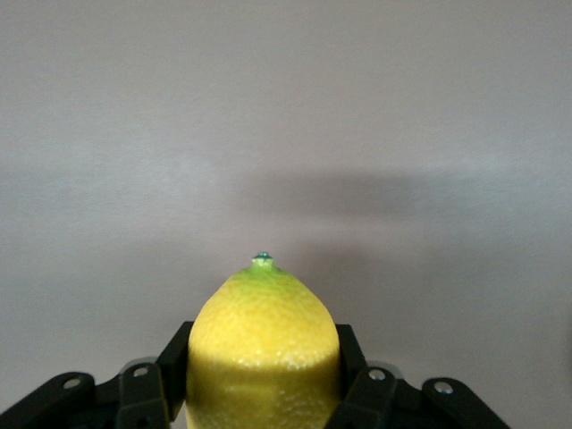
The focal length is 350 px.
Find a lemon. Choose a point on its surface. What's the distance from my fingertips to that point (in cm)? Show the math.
Where the fingertips would meet: at (267, 349), depth: about 16.4 cm
Lemon: at (263, 371), depth: about 11.0 cm
Forward = object depth - fingertip depth = 11.0 - 16.4 = -5.4 cm
Right of the fingertips: about 0.2 cm
Down from the fingertips: about -1.3 cm
Straight-line distance = sqrt(forward^2 + right^2 + down^2) = sqrt((-5.4)^2 + 0.2^2 + (-1.3)^2) = 5.6 cm
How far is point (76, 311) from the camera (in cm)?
24.3
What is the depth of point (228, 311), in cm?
12.4
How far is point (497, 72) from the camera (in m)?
0.241
